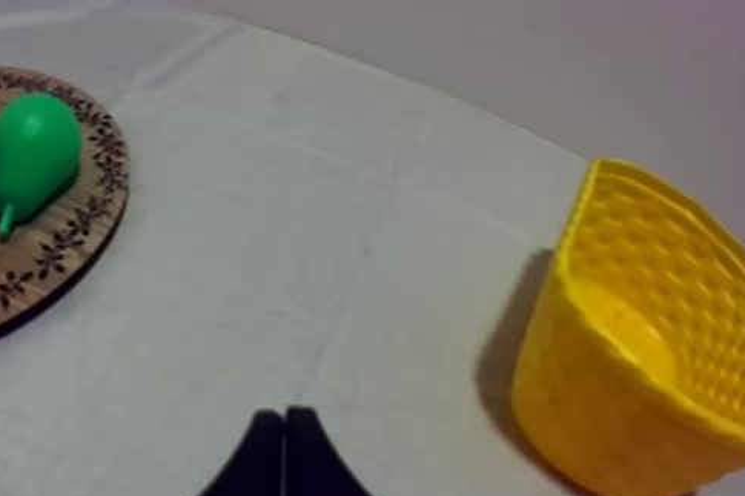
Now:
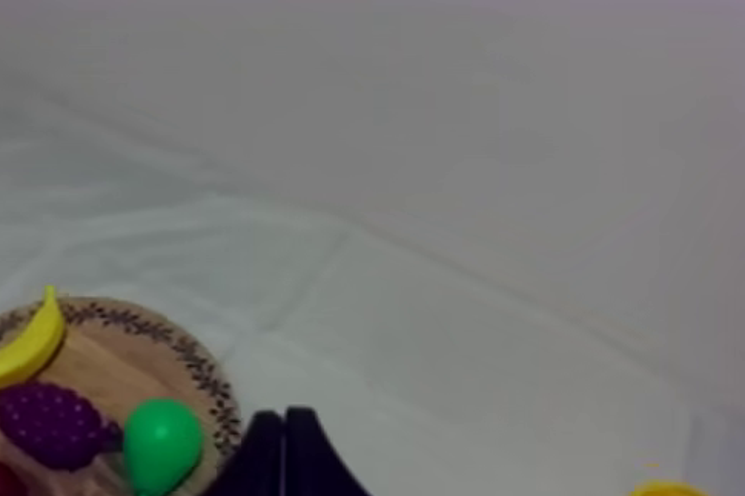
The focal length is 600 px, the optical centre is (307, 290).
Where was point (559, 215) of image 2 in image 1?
out of view
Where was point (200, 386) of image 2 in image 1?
[78, 119]
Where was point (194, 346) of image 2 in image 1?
[71, 90]
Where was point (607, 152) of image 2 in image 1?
out of view
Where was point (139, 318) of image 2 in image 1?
[11, 76]
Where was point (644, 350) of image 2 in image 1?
[551, 124]
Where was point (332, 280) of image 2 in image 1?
[216, 54]
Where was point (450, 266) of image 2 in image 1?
[338, 51]
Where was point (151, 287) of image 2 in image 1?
[24, 62]
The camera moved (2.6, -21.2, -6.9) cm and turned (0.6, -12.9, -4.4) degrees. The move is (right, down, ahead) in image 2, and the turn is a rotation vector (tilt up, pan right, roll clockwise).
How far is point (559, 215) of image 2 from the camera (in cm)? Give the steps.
Match in image 1: out of view, so can't triangulate
Depth ≈ 55.0 cm
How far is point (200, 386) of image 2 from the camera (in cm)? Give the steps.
Match in image 1: (78, 119)
Lens distortion: too large to triangulate
Depth ≈ 50.1 cm
